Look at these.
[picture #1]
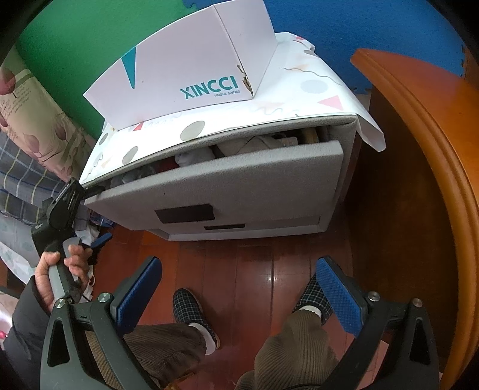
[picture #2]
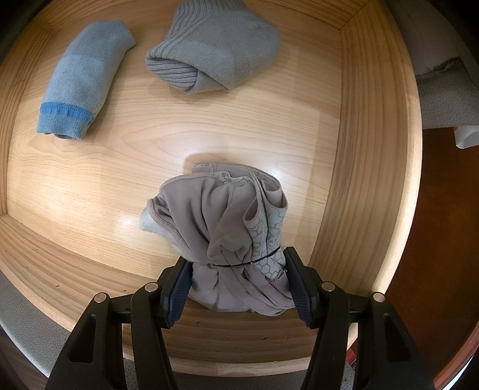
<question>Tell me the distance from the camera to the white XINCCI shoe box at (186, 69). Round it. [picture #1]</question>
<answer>around 6 inches</answer>
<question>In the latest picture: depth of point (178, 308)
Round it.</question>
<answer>around 3 inches</answer>
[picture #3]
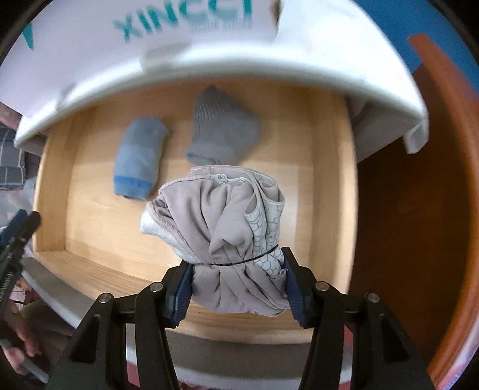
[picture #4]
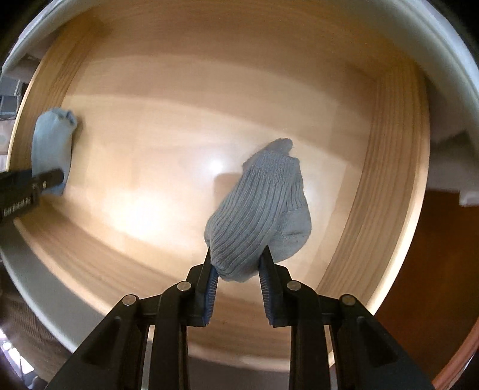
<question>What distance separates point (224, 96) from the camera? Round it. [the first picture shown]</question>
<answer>around 7 inches</answer>
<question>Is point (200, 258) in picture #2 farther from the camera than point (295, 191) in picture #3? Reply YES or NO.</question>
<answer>NO</answer>
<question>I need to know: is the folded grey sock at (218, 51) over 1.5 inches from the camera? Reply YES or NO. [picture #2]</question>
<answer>YES</answer>
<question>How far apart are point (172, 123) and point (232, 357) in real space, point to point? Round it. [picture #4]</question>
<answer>around 8 inches</answer>
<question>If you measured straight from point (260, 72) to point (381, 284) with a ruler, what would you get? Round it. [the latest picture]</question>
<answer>around 8 inches</answer>
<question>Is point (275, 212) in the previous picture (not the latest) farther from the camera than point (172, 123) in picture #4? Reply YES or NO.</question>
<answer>NO</answer>
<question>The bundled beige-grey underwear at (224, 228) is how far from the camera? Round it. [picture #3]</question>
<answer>around 3 inches</answer>
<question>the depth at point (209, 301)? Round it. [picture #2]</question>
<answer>around 4 inches</answer>
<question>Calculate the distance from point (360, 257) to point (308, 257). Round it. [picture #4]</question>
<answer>around 2 inches</answer>
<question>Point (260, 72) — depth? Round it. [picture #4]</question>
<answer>around 6 inches</answer>
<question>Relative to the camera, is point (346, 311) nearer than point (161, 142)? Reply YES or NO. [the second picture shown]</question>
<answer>YES</answer>
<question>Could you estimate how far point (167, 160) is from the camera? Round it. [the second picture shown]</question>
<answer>around 5 inches</answer>
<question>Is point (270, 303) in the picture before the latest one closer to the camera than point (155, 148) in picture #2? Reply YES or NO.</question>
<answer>YES</answer>
